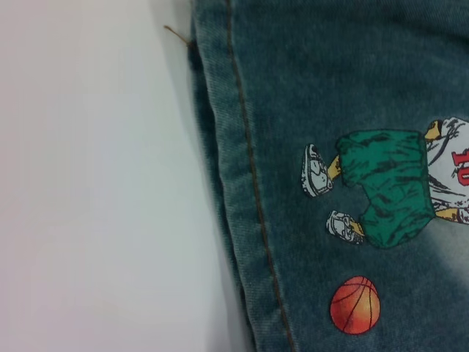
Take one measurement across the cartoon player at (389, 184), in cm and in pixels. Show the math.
Physical size ~ 5.6 cm
Edges: (381, 130), (398, 243)
Size in pixels = sqrt((398 - 381)**2 + (243 - 130)**2) = 114 px
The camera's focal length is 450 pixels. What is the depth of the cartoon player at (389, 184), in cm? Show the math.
Depth = focal length * physical size / size in pixels = 450 * 5.6 / 114 = 22.1 cm
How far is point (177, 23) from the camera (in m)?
0.183
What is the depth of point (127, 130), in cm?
17.3
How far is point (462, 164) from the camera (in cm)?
24.7
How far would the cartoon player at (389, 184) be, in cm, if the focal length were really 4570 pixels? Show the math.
Depth = focal length * physical size / size in pixels = 4570 * 5.6 / 114 = 224.5 cm
